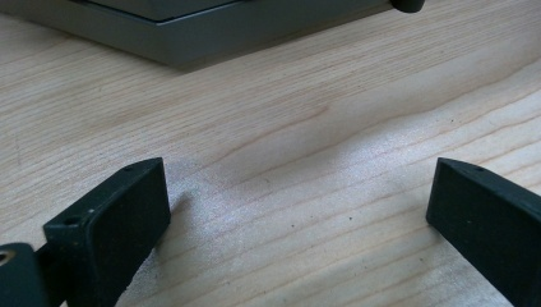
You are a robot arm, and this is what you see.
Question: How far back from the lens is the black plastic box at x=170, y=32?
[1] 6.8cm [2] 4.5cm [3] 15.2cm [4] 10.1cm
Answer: [4]

